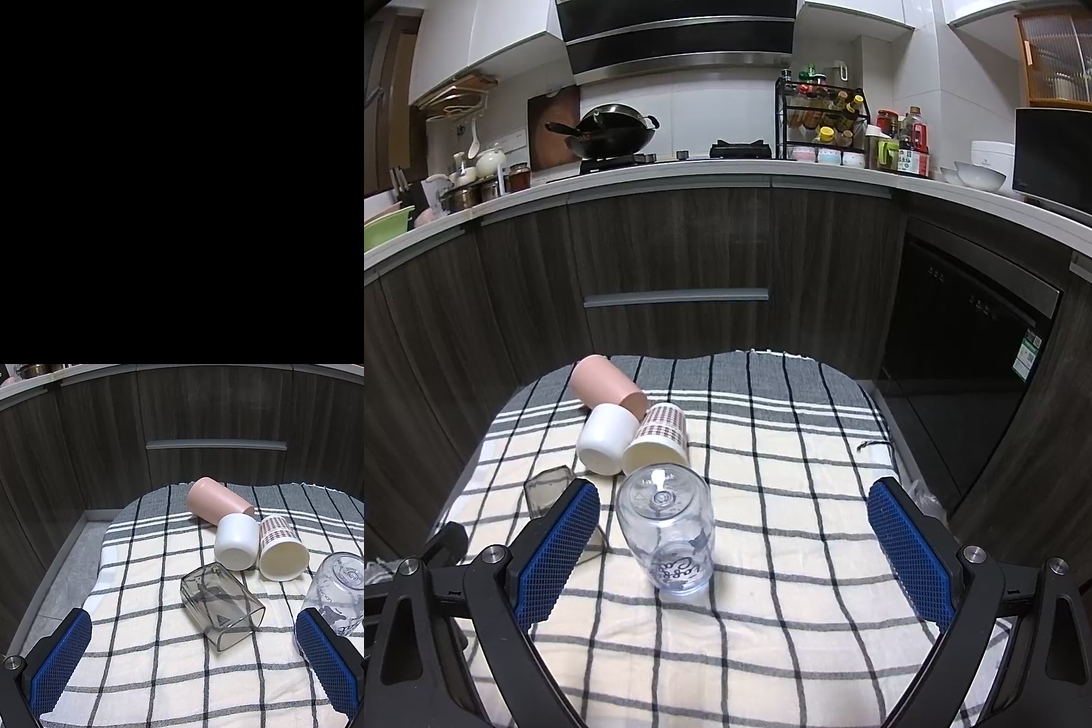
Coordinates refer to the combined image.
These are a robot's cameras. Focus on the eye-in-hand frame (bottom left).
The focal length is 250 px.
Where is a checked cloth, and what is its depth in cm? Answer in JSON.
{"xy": [197, 691], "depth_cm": 23.8}
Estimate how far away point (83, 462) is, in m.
1.062
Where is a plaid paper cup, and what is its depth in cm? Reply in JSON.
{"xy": [280, 548], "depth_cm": 32.5}
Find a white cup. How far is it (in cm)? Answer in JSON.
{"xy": [236, 542], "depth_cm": 34.2}
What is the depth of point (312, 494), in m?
0.530
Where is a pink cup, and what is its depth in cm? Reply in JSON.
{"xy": [217, 503], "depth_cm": 41.7}
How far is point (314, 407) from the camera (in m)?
0.810
